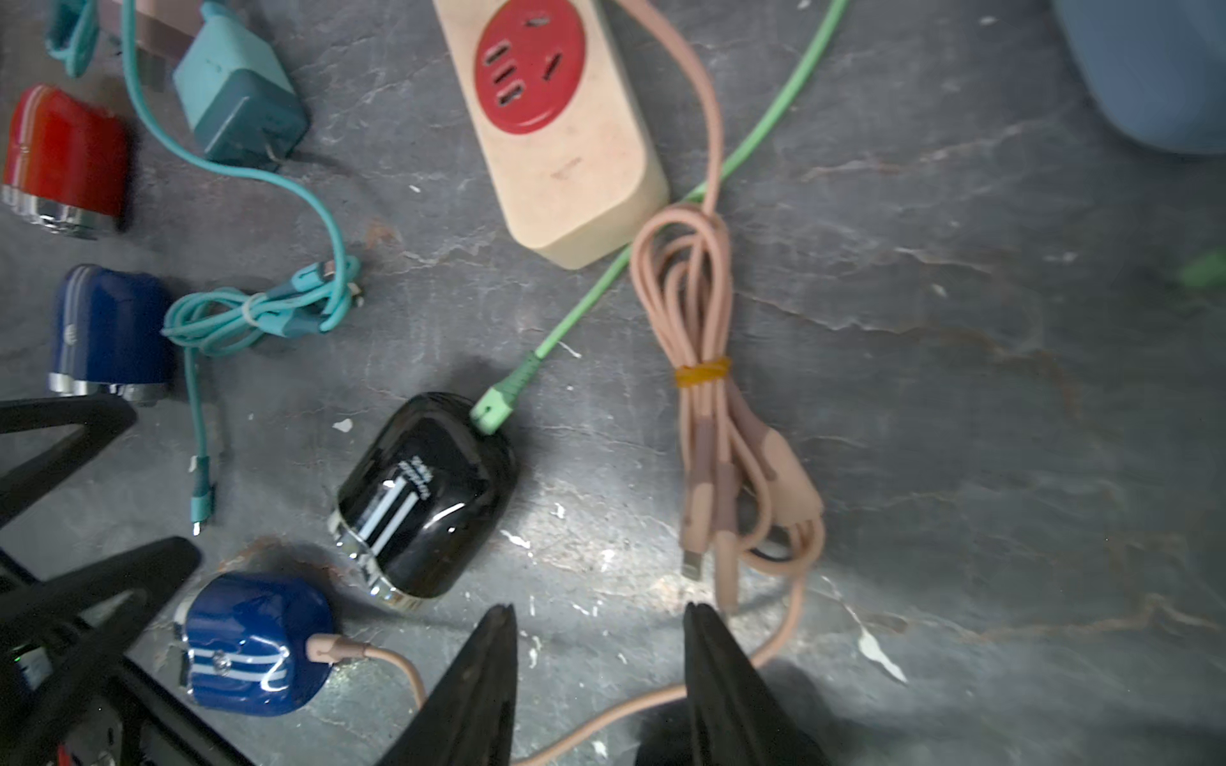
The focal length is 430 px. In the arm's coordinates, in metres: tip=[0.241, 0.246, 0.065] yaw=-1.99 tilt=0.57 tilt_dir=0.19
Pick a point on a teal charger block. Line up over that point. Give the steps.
Teal charger block: pixel (240, 102)
Spot straight below the gripper: (659, 534)
Offset right in the picture ≈ -0.169 m
Offset up in the picture ≈ 0.157 m
Picture right, in the arm's axes = (cos(yaw), sin(yaw)) = (cos(-1.99), sin(-1.99)) = (-0.407, -0.913)
Picture up, in the arm's axes = (-sin(yaw), cos(yaw)) = (0.913, -0.407)
Move = offset right · picture right + offset up · picture up = -0.169 · (-0.407, -0.913) + 0.157 · (0.913, -0.407) = (0.212, 0.090) m
New position = tip + move = (0.241, 0.246) + (0.212, 0.090) = (0.453, 0.336) m
Length of the move = √(0.212² + 0.090²) = 0.230 m
Lined up before moving (within 0.02 m)? 0.230 ≥ 0.02, so no
